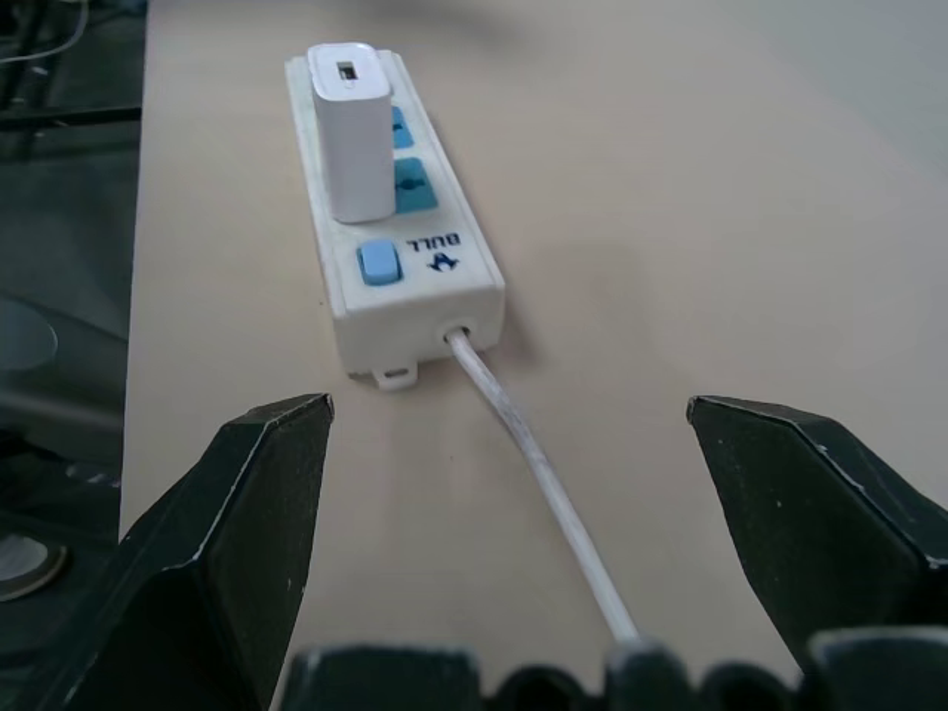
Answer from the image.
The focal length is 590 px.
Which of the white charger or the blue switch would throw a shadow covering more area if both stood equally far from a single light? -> The white charger.
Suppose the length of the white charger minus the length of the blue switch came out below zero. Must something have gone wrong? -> Yes.
